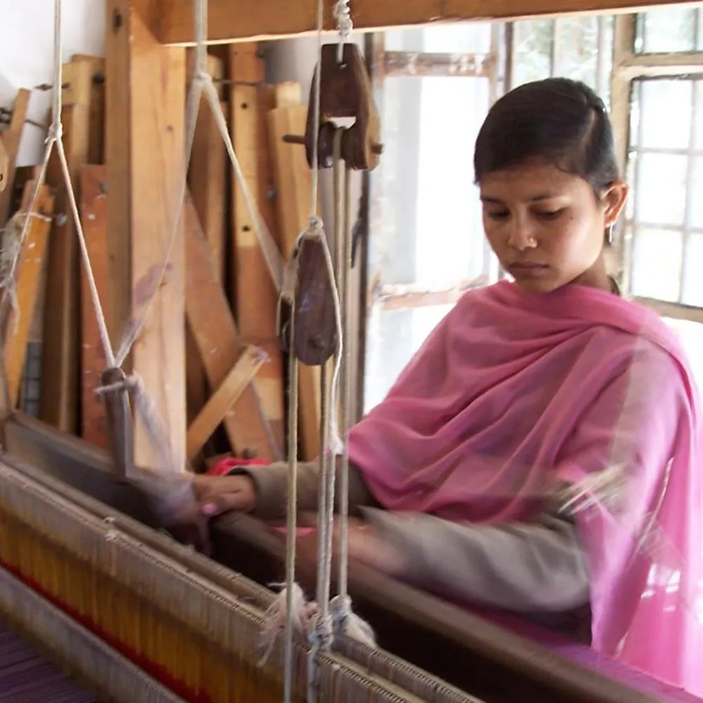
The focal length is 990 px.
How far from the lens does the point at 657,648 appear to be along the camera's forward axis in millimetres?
1082

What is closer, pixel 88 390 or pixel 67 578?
pixel 67 578

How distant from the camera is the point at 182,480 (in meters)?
1.07

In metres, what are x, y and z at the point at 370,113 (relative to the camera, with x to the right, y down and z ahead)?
(0.02, -0.19, 0.80)

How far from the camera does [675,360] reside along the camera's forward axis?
104cm

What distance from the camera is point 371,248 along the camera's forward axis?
9.08ft

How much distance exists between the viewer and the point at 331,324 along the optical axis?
0.77 metres

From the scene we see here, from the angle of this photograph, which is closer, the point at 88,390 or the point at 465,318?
the point at 465,318

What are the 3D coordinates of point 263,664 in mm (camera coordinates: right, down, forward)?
(-71, 255, 803)

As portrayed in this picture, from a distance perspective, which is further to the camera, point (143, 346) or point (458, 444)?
point (143, 346)

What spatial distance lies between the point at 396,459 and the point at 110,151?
75cm

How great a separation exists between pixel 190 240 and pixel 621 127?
1.29m

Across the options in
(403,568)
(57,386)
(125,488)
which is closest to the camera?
(403,568)

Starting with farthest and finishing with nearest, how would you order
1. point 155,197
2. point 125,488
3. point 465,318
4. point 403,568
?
point 155,197 → point 465,318 → point 125,488 → point 403,568

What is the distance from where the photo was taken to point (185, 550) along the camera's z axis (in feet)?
3.04

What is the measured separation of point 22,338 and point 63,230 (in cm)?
32

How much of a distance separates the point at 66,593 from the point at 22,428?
0.31 metres

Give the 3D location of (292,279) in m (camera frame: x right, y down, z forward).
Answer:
(-0.05, -0.06, 0.80)

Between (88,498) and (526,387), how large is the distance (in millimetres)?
515

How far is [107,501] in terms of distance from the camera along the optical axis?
1.14 metres

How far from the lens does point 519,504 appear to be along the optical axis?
1.08 meters

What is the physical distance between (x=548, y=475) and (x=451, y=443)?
18 cm

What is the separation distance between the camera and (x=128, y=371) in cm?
174
